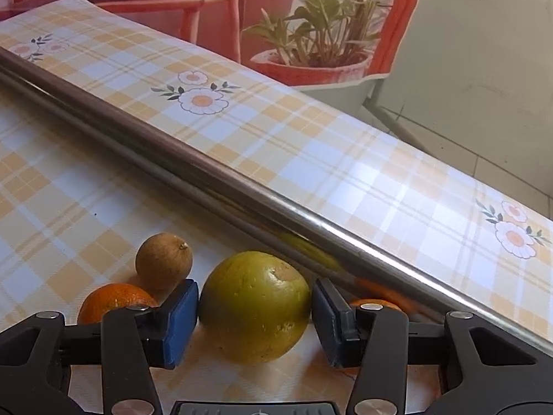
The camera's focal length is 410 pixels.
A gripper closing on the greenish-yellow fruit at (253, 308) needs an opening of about 1.5 in.
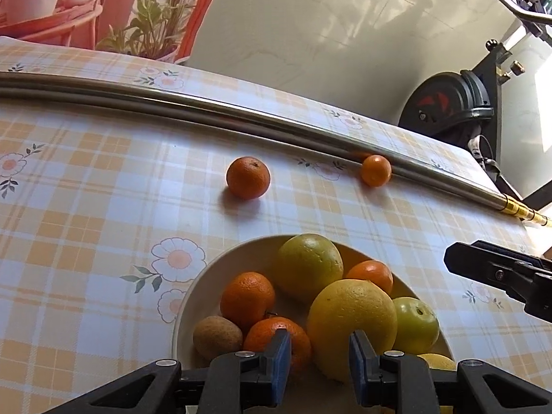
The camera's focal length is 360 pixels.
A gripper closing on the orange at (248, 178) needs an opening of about 1.5 in.
